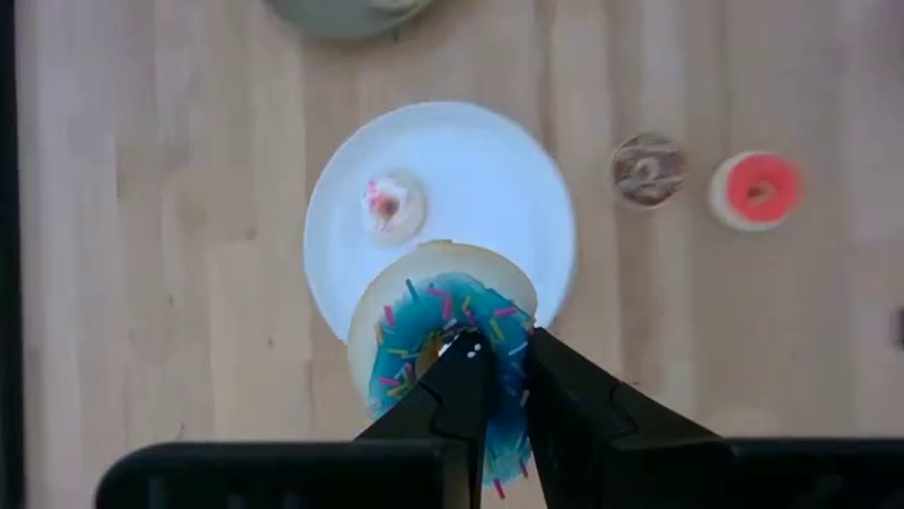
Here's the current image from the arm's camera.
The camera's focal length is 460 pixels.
Swiping the white donut at pixel <393, 200> toward the gripper: left or right, from the camera's view?
right
Measuring x from the photo's centre, increasing to the right, is the tiny red donut at pixel <764, 177>'s horizontal error positive or negative?
positive
If the tiny red donut at pixel <764, 177> were slid straight up to the top edge of the photo, would it still be in the left half?
no
